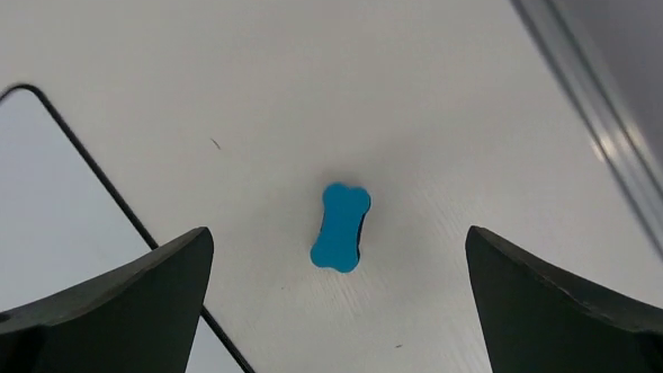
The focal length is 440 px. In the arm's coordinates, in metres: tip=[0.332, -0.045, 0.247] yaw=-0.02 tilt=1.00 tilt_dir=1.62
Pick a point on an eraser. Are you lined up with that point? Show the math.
Eraser: at (341, 227)
Going straight down, the gripper lands at: (372, 237)
Error right in the image ≈ -0.025 m
Error up in the image ≈ 0.008 m
Image right, in the arm's axes = (cos(yaw), sin(yaw)) = (cos(-0.02), sin(-0.02)) = (1.000, -0.020)
Image up, in the arm's axes = (-sin(yaw), cos(yaw)) = (0.020, 1.000)
Move = error right * image right + error up * image up = -0.025 * (1.000, -0.020) + 0.008 * (0.020, 1.000) = (-0.025, 0.009) m
New position = tip + move = (0.332, -0.045) + (-0.025, 0.009) = (0.307, -0.036) m
Length of the move = sqrt((-0.025)^2 + 0.009^2) = 0.027 m
Lined up (within 0.02 m)? 0.027 >= 0.02, so no
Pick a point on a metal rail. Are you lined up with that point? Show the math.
Metal rail: at (588, 103)
Going straight down, the gripper lands at: (372, 237)
Error right in the image ≈ 0.187 m
Error up in the image ≈ 0.114 m
Image right, in the arm's axes = (cos(yaw), sin(yaw)) = (cos(-0.02), sin(-0.02)) = (1.000, -0.020)
Image up, in the arm's axes = (-sin(yaw), cos(yaw)) = (0.020, 1.000)
Move = error right * image right + error up * image up = 0.187 * (1.000, -0.020) + 0.114 * (0.020, 1.000) = (0.189, 0.110) m
New position = tip + move = (0.332, -0.045) + (0.189, 0.110) = (0.521, 0.065) m
Length of the move = sqrt(0.189^2 + 0.110^2) = 0.219 m
Lined up (within 0.02 m)? 0.219 >= 0.02, so no
